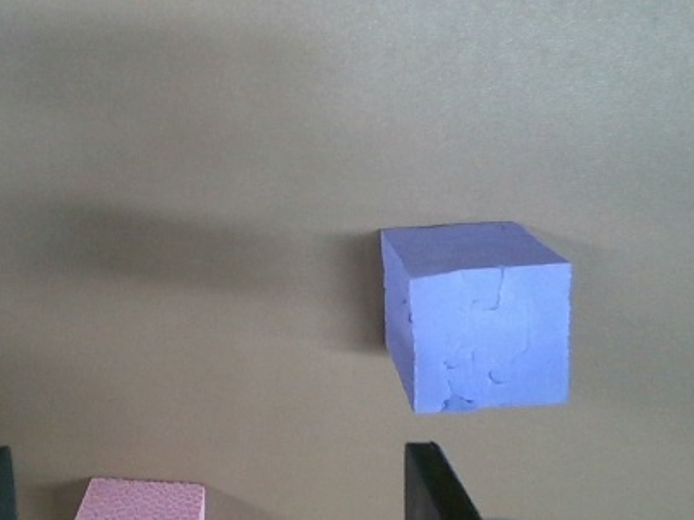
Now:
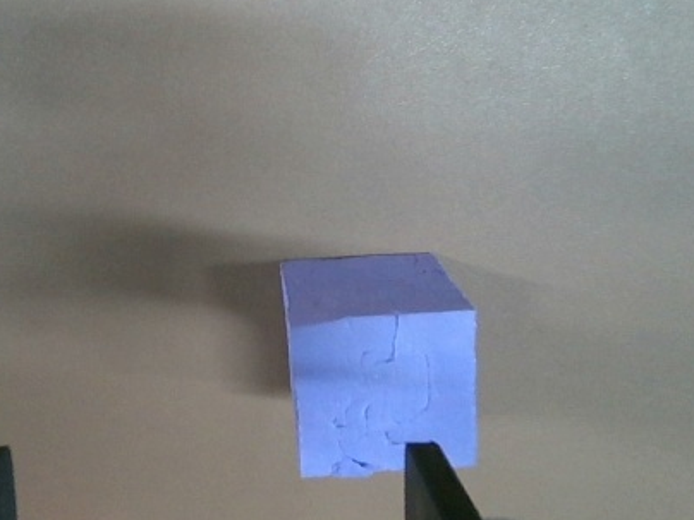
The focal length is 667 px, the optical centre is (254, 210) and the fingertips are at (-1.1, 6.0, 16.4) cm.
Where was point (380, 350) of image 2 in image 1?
[487, 298]
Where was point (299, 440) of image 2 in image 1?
[414, 380]
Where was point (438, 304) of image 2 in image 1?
[537, 259]
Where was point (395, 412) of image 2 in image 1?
[498, 355]
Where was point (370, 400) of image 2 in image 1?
[476, 344]
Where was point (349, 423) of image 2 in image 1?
[457, 364]
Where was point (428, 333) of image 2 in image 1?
[529, 284]
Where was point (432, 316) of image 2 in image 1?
[533, 268]
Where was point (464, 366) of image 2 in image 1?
[560, 313]
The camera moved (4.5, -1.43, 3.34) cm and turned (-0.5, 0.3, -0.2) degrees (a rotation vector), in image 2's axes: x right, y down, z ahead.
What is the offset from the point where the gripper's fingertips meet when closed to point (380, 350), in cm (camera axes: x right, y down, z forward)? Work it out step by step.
Match in image 1: (487, 298)
Lens distortion: small
With the camera's turn undone = (487, 298) rotated by (0.5, -0.3, 0.2) degrees = (483, 293)
Shift in x = 483 − 380 = 103 px
Pixels from centre = 483 − 254 = 229 px
Depth = (focal length × move right − pixels from centre × move ahead) / shift = (667 × 4.5 − 229 × 3.34) / 103 = (3001.5 − 764.86) / 103 = 2236.64 / 103 = 21.7 cm
Right of the camera = (x − centre x) × depth / focal length = (380 − 254) × 21.7 / 667 = 4.1 cm
Down from the camera = (y − centre y) × depth / focal length = (350 − 210) × 21.7 / 667 = 4.6 cm
From the fingertips = (right, down, depth) − fingertips = (4.1, 4.6, 21.7) − (-1.1, 6.0, 16.4) = (5.2, -1.4, 5.3) cm
Would closing now pinch that exact spot? no
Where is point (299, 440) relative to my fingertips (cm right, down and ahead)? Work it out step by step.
Match in image 1: (414, 380)
Lens distortion: small
With the camera's turn undone = (414, 380) rotated by (0.5, -0.3, 0.2) degrees = (409, 374)
Shift in x = 409 − 299 = 110 px
Pixels from centre = 409 − 254 = 155 px
Depth = (focal length × move right − pixels from centre × move ahead) / shift = (667 × 4.5 − 155 × 3.34) / 110 = (3001.5 − 517.7) / 110 = 2483.8 / 110 = 22.6 cm
Right of the camera = (x − centre x) × depth / focal length = (299 − 254) × 22.6 / 667 = 1.5 cm
Down from the camera = (y − centre y) × depth / focal length = (440 − 210) × 22.6 / 667 = 7.8 cm
From the fingertips = (right, down, depth) − fingertips = (1.5, 7.8, 22.6) − (-1.1, 6.0, 16.4) = (2.6, 1.8, 6.2) cm
Would closing now pinch that exact spot? no
